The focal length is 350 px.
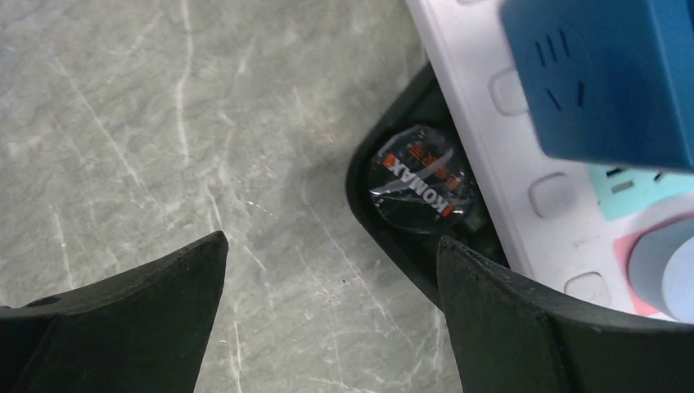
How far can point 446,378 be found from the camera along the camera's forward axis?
0.227m

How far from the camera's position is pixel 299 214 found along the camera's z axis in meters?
0.210

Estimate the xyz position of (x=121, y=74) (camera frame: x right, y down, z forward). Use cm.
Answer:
(-12.7, -7.0, 19.9)

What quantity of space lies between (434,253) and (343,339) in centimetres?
8.6

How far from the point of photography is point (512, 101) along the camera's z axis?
128 millimetres

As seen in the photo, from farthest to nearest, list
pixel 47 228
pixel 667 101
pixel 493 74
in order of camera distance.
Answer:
pixel 47 228 → pixel 493 74 → pixel 667 101

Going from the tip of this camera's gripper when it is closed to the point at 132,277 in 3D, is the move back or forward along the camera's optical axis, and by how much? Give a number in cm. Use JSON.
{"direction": "back", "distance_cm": 5.4}

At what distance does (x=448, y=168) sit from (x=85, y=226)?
22.1 centimetres

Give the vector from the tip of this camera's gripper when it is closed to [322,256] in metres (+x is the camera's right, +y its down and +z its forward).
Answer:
(-0.009, 0.018, 0.065)

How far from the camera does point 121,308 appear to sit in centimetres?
7.9

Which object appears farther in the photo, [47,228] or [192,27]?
[47,228]

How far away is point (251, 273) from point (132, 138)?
4.17 inches

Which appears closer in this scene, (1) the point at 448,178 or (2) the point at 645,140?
(2) the point at 645,140

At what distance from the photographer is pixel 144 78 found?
0.650 feet

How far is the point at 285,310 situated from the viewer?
22.4cm

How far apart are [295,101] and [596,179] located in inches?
5.73

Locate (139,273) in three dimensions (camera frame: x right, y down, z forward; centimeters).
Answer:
(-5.7, 2.1, 9.7)

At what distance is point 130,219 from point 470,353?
0.206 meters

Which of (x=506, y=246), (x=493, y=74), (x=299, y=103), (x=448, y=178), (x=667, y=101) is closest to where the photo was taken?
(x=667, y=101)

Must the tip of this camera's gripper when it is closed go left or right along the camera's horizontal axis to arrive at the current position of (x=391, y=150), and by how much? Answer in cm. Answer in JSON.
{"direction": "right", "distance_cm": 2.8}

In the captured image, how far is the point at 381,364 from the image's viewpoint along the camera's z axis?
0.228 meters

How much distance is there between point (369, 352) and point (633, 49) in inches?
8.08

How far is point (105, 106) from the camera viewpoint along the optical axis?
203 millimetres

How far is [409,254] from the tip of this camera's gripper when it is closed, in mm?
49

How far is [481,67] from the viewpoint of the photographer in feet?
0.415

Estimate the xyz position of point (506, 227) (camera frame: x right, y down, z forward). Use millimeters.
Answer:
(64, 11, 140)

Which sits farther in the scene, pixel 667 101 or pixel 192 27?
pixel 192 27
